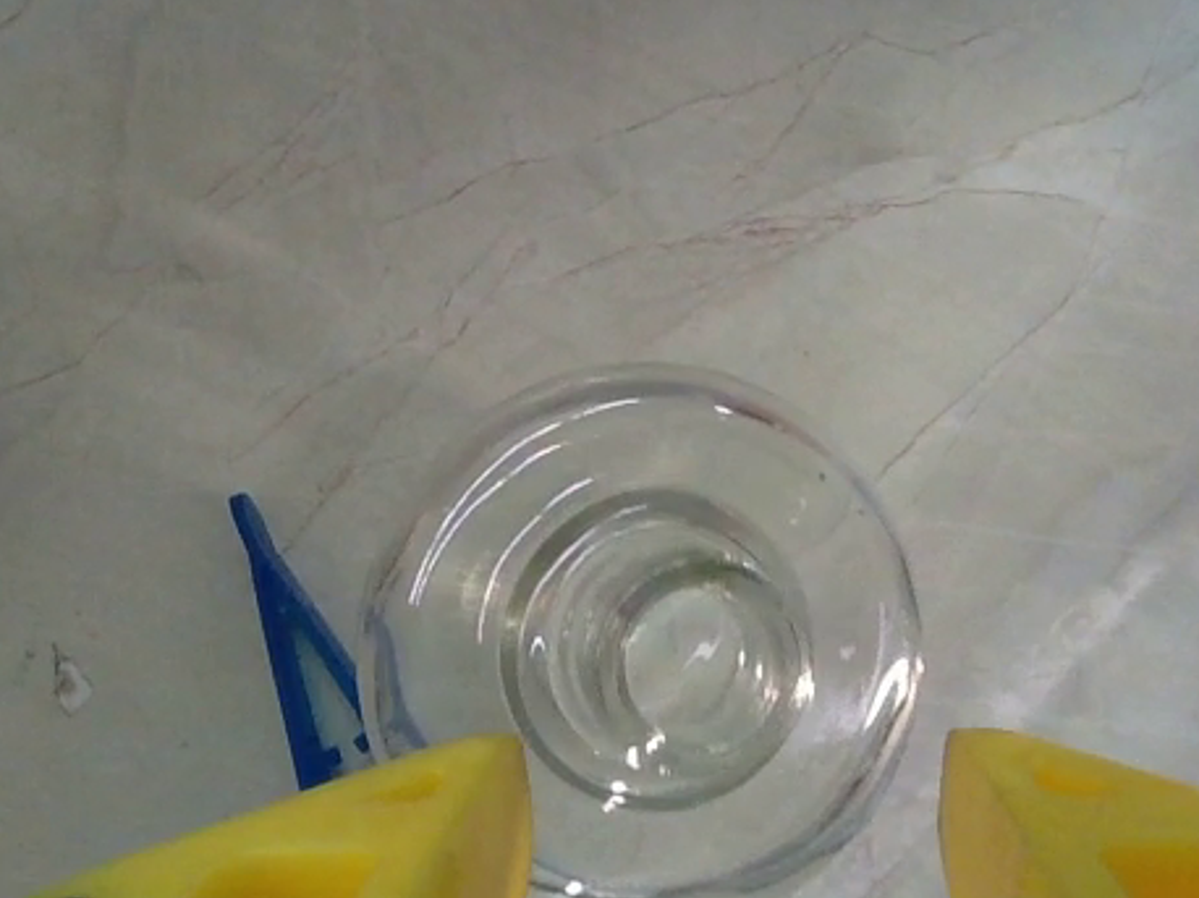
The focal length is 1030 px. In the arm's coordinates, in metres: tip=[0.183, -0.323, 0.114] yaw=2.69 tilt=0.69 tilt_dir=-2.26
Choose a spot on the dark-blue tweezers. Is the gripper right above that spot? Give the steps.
Dark-blue tweezers: at (291, 642)
Spot straight below the gripper: (637, 705)
Error right in the image: about -0.059 m
Error up in the image: about 0.011 m
Image right, in the arm's axes = (cos(yaw), sin(yaw)) = (cos(2.69), sin(2.69)) = (-0.900, 0.436)
Image up, in the arm's axes = (-sin(yaw), cos(yaw)) = (-0.436, -0.900)
Move = error right * image right + error up * image up = -0.059 * (-0.900, 0.436) + 0.011 * (-0.436, -0.900) = (0.048, -0.036) m
Goal = tip + move = (0.183, -0.323) + (0.048, -0.036) = (0.231, -0.359) m
Distance to move = sqrt(0.048^2 + (-0.036)^2) = 0.060 m
Lined up (within 0.02 m)? 0.060 >= 0.02, so no
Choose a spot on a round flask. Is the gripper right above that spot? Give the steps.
Round flask: at (642, 642)
Spot straight below the gripper: (637, 705)
Error right in the image: about 0.001 m
Error up in the image: about 0.011 m
Image right, in the arm's axes = (cos(yaw), sin(yaw)) = (cos(2.69), sin(2.69)) = (-0.900, 0.436)
Image up, in the arm's axes = (-sin(yaw), cos(yaw)) = (-0.436, -0.900)
Move = error right * image right + error up * image up = 0.001 * (-0.900, 0.436) + 0.011 * (-0.436, -0.900) = (-0.006, -0.009) m
Goal = tip + move = (0.183, -0.323) + (-0.006, -0.009) = (0.177, -0.332) m
Distance to move = sqrt((-0.006)^2 + (-0.009)^2) = 0.011 m
Lined up (within 0.02 m)? 0.011 < 0.02, so yes
